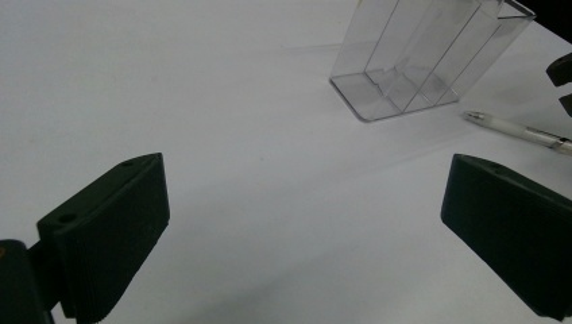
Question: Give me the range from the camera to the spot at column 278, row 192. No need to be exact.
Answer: 18 cm

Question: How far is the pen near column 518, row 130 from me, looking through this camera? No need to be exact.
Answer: 26 cm

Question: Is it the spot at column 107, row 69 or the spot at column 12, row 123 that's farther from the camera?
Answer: The spot at column 107, row 69

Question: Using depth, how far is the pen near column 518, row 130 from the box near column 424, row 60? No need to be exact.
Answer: 14 cm

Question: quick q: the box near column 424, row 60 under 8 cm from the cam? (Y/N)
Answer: N

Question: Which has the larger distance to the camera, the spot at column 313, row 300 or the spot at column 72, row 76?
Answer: The spot at column 72, row 76

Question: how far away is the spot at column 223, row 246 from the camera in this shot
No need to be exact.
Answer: 15 cm

